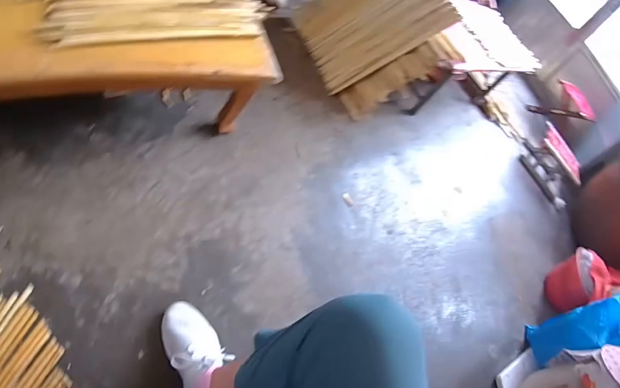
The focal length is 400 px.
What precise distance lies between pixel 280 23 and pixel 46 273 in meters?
1.119

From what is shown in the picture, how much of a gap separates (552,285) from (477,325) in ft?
1.883

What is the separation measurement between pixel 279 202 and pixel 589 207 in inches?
68.51

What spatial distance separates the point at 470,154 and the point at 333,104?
0.657 m

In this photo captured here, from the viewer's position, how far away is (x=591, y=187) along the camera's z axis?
1.745m

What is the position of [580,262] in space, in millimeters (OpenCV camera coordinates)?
(1023, 236, 1217)

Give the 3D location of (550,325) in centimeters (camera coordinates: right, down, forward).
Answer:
(80.1, 41.0, 107.2)

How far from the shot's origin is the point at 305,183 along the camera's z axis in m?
1.033

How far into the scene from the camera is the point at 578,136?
2.130 m

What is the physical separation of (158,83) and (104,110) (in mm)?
263

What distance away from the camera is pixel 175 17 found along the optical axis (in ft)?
2.449

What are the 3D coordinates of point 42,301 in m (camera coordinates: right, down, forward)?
(-0.510, 0.205, 0.617)

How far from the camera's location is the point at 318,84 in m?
1.253

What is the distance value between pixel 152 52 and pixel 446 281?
0.975 m

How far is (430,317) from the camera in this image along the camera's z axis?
3.380 ft

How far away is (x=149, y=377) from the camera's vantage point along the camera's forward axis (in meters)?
0.646

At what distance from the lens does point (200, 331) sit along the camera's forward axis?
69.2 centimetres

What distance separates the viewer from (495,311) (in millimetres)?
1161
